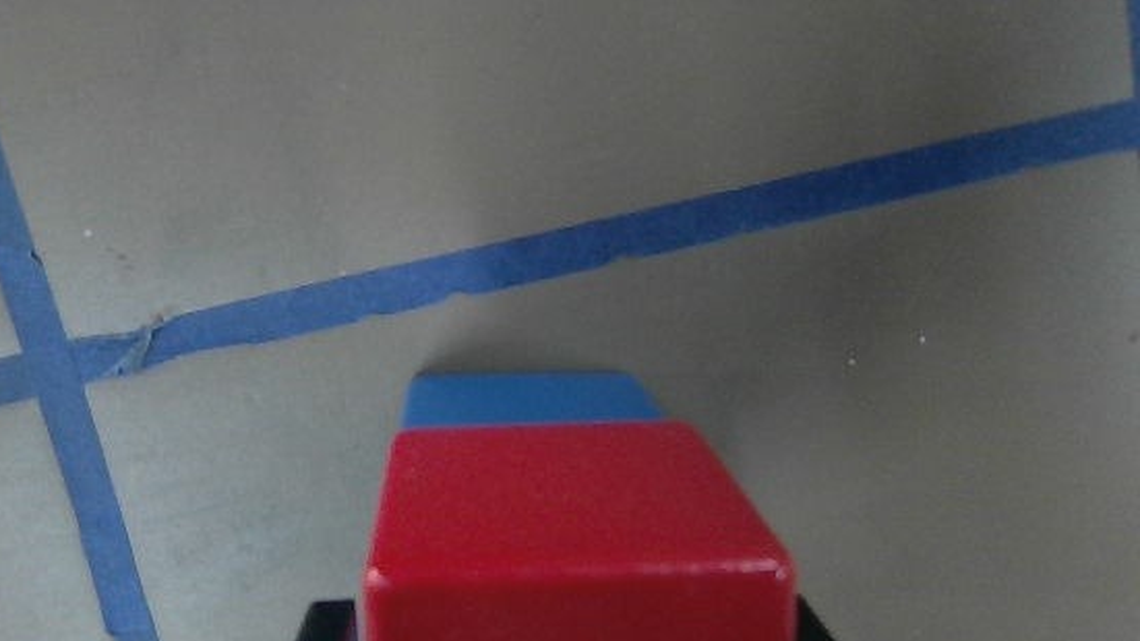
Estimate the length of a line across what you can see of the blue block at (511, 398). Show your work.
Actual size ≈ 4.8 cm
Opposite edges: (405, 402), (645, 394)
Size in pixels = √((645 - 405)² + (402 - 394)²) = 240 px
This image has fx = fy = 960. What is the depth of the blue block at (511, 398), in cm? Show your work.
Depth = focal length × actual size / size in pixels = 960 × 4.8 / 240 = 19.2 cm
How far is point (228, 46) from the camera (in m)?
0.190
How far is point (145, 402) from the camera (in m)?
0.203
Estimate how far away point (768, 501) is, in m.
0.211
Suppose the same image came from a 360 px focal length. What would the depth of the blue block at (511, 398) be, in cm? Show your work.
Depth = focal length × actual size / size in pixels = 360 × 4.8 / 240 = 7.2 cm
